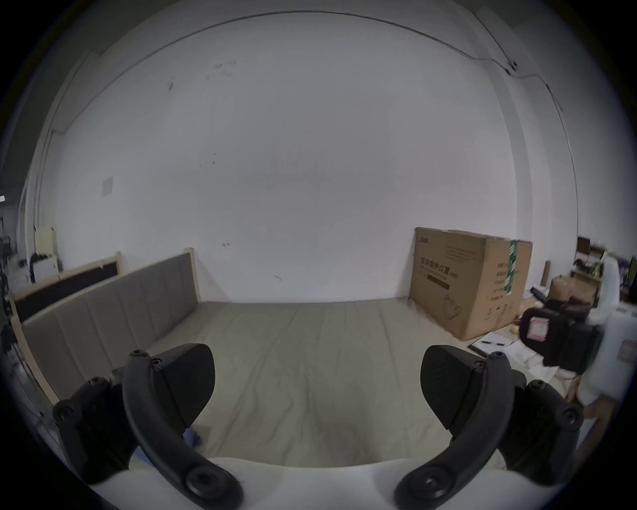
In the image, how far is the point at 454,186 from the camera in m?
1.126

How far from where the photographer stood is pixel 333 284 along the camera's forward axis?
3.960 feet

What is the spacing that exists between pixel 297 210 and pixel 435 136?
1.171m

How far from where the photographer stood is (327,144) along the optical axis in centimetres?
104.1

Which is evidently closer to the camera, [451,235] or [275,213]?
[451,235]

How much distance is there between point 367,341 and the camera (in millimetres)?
768

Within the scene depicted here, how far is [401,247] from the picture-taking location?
119.8 cm

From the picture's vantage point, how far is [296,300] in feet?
3.965

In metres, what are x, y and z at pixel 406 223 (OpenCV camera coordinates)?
(0.585, -0.216, 1.169)

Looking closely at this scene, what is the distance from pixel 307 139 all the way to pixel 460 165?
117.8 centimetres

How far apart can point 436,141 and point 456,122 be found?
356mm

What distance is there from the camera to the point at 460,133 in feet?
3.373

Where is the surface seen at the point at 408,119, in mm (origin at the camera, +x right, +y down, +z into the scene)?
(635, -974, 1013)

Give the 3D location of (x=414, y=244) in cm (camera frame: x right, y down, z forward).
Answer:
(66.3, -7.8, 120.2)

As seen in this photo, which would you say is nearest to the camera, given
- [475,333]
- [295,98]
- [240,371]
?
[240,371]

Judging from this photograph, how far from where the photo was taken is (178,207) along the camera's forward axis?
1026mm

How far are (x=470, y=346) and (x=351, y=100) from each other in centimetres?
158.8

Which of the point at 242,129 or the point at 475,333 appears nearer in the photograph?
the point at 475,333

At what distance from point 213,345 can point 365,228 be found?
1.057 m

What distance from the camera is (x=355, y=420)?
0.387 meters

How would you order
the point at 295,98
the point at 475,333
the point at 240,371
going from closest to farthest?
the point at 240,371 → the point at 475,333 → the point at 295,98

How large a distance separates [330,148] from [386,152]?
372mm
